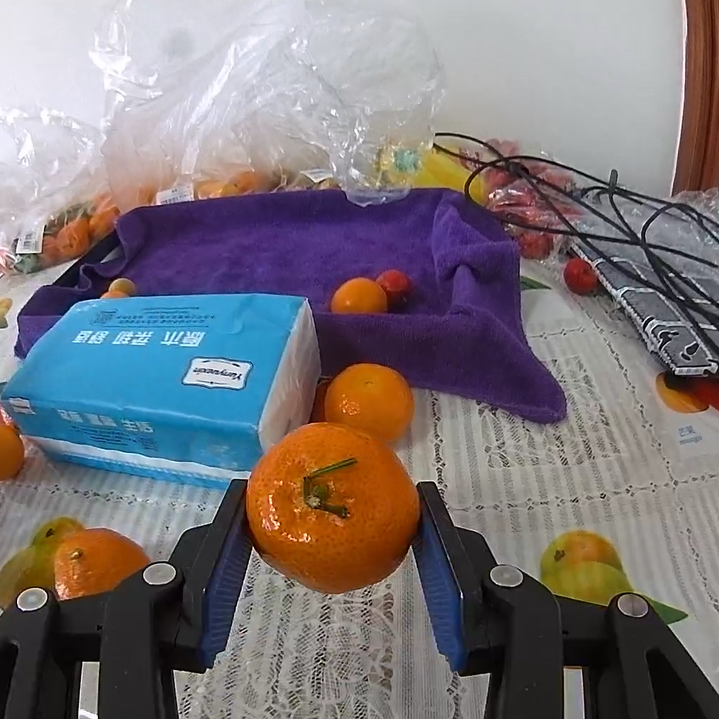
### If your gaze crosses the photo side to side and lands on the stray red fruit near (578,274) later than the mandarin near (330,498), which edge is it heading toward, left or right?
right

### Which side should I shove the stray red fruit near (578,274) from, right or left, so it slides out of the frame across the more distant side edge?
right

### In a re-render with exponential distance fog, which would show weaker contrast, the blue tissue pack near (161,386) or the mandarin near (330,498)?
the blue tissue pack

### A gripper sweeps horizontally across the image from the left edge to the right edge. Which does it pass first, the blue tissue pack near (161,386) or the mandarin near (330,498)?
the blue tissue pack

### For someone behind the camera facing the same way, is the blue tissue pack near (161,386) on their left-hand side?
yes

